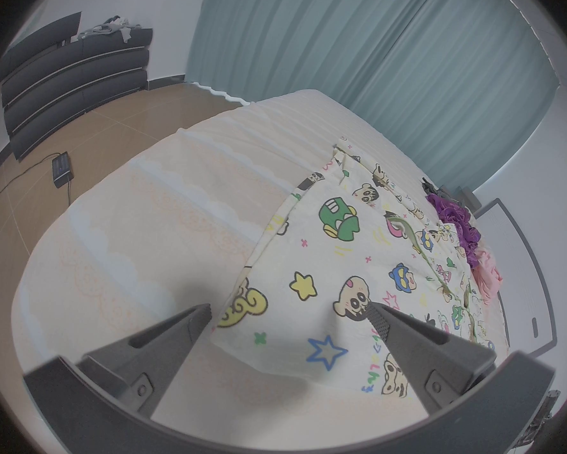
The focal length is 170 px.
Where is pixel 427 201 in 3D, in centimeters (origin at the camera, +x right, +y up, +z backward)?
(54.2, 9.4, -49.1)

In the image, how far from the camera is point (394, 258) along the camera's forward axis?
17.1 centimetres

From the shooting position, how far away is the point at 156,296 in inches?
3.01

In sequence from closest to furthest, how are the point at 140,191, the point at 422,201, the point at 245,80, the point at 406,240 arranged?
the point at 140,191 < the point at 406,240 < the point at 422,201 < the point at 245,80

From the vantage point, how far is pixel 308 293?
0.364ft

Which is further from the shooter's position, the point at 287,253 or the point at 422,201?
the point at 422,201

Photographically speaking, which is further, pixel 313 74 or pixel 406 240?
pixel 313 74

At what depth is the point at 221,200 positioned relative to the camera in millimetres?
134

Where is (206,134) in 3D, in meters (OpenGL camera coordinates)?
(-0.098, 0.116, -0.180)

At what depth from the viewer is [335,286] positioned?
0.124 metres

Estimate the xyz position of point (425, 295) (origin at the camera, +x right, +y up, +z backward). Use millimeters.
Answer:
(188, -91, -166)

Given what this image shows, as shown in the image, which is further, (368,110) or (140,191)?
(368,110)

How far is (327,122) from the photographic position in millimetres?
436

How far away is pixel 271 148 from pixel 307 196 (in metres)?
0.106

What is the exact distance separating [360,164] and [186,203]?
30.8 centimetres

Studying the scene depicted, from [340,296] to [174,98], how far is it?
1691 mm

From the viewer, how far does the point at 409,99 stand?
893 mm

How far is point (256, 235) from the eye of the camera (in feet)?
0.424

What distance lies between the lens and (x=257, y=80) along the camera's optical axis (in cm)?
117.7

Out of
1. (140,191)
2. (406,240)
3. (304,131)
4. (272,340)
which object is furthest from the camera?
(304,131)

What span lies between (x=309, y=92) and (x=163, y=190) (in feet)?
3.119

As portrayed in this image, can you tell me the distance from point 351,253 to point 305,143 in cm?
21.2

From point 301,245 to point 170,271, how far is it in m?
0.097
